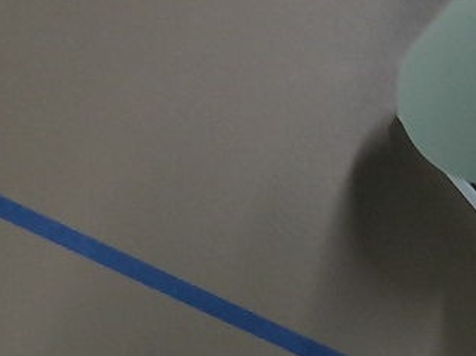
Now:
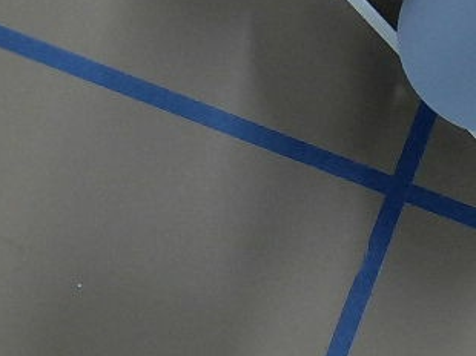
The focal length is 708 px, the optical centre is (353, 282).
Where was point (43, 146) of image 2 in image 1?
out of view
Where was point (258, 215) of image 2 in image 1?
out of view
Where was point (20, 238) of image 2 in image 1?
out of view
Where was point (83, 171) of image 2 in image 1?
out of view
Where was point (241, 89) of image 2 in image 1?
out of view
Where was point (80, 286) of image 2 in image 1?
out of view
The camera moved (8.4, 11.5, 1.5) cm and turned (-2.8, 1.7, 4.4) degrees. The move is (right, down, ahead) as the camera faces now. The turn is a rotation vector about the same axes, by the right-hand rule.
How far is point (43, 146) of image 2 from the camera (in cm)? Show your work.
In image 1: out of view, so can't triangulate
Estimated depth: about 33.3 cm
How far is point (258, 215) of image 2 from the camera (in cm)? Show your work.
In image 1: out of view, so can't triangulate
Estimated depth: about 34.1 cm
